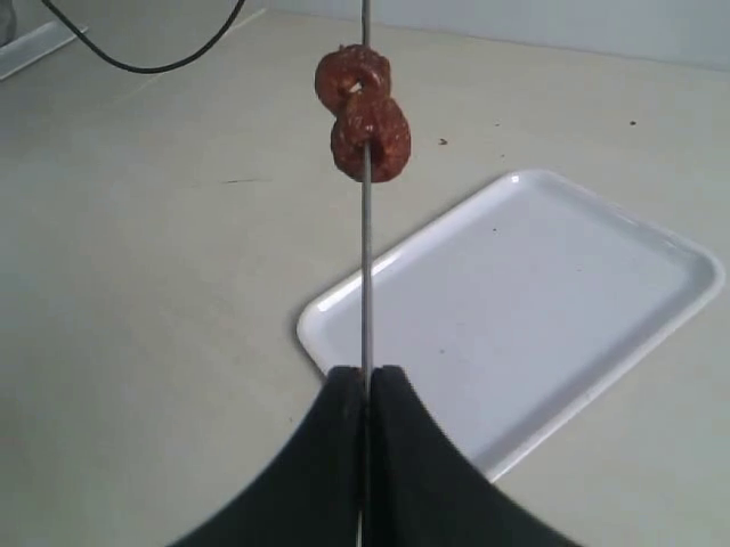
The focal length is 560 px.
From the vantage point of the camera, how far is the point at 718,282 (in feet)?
1.219

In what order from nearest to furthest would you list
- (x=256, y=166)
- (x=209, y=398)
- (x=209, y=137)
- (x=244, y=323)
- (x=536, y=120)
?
(x=209, y=398)
(x=244, y=323)
(x=536, y=120)
(x=256, y=166)
(x=209, y=137)

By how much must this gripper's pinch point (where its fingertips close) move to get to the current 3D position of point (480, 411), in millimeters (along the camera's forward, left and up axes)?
(235, -72, -67)

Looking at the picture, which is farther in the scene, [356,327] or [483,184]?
[483,184]

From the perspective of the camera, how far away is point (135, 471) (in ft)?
1.269

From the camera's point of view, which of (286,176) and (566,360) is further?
(286,176)

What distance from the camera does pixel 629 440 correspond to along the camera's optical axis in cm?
32.2

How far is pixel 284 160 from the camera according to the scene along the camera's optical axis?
62.4 centimetres

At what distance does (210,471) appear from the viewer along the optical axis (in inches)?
14.69

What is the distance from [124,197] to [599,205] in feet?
1.648

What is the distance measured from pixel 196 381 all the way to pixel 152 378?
40 mm

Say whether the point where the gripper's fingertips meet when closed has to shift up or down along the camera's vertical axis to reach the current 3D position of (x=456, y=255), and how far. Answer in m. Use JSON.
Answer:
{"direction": "up", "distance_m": 0.030}

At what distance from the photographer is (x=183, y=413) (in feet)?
1.350

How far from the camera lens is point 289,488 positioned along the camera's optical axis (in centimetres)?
7.3

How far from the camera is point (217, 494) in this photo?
361 mm

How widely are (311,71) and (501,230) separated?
0.423 metres

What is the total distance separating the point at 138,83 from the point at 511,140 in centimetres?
61.1

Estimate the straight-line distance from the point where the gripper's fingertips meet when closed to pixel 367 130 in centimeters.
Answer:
6.6

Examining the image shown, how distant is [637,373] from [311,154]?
0.397 m

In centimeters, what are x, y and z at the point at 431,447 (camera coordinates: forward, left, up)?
(8.4, -1.0, -2.9)

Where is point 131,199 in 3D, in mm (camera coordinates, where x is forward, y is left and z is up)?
(640, 262, 59)

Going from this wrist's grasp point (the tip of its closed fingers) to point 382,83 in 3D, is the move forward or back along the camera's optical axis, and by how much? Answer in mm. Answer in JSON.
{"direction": "forward", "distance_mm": 22}

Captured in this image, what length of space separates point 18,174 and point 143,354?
442 millimetres

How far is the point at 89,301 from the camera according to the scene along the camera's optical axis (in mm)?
528

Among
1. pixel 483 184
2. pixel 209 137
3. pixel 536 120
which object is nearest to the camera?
pixel 483 184

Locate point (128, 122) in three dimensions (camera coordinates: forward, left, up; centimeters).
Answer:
(79.1, 32.8, 18.1)

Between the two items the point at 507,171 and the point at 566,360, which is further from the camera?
the point at 507,171
